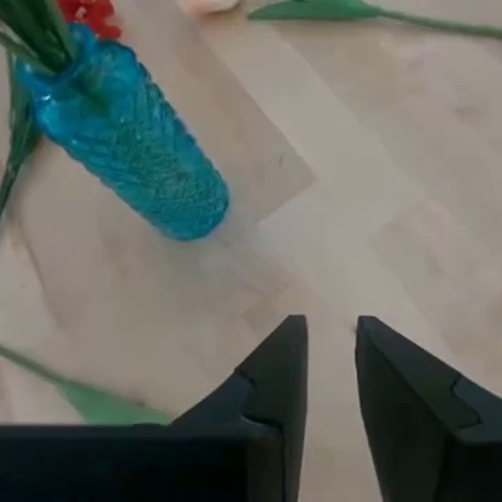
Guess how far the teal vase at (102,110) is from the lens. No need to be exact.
Around 19 cm.
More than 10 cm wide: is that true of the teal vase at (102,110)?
Nope.
